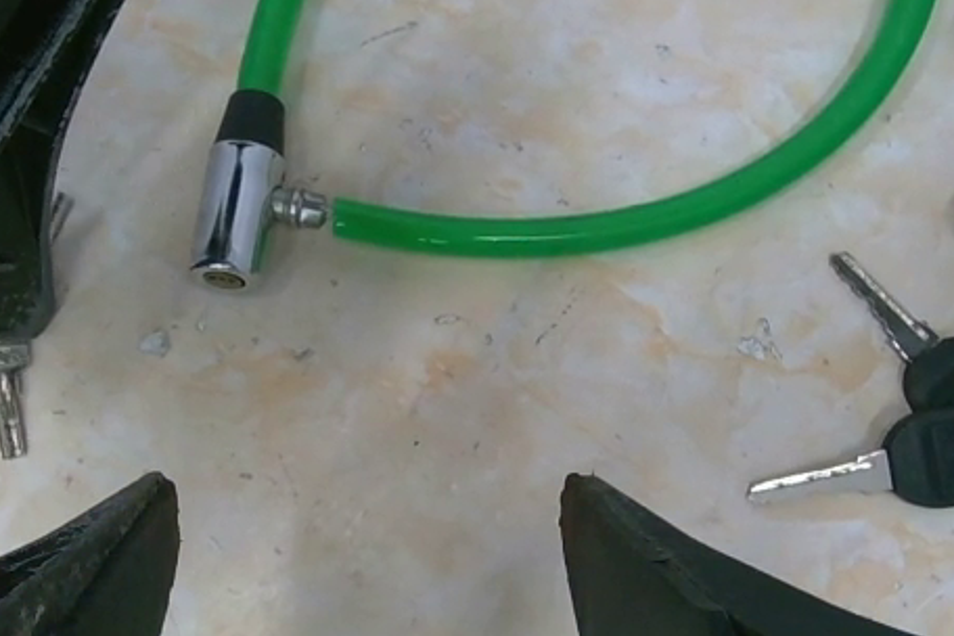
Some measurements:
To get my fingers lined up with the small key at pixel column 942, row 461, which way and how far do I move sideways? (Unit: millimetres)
right: 146 mm

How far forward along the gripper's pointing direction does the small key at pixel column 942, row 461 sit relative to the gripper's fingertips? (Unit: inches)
1.5 in

